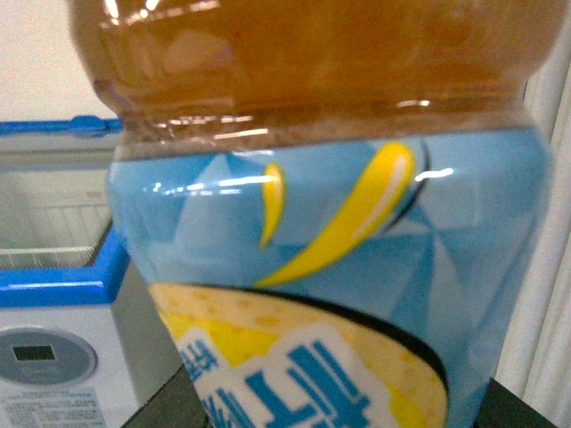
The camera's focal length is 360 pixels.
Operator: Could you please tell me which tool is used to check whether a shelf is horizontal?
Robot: A spirit level
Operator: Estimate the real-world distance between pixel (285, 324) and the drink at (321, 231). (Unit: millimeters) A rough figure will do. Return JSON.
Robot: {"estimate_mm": 66}
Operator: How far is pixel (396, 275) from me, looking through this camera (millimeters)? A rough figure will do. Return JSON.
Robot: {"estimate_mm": 120}
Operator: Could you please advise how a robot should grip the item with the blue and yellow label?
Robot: Gently around its sides, keeping it upright
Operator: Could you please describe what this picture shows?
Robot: A close-up of a container with brown contents and a blue, yellow and white label fills much of the view, with a grey and blue appliance-like object behind it on the left and a pale, ridged surface on the right.
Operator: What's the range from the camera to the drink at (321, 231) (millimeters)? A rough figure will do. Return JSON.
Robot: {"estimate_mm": 155}
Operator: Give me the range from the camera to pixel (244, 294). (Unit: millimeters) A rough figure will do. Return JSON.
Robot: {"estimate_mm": 138}
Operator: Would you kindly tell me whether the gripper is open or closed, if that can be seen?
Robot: It can't be clearly determined
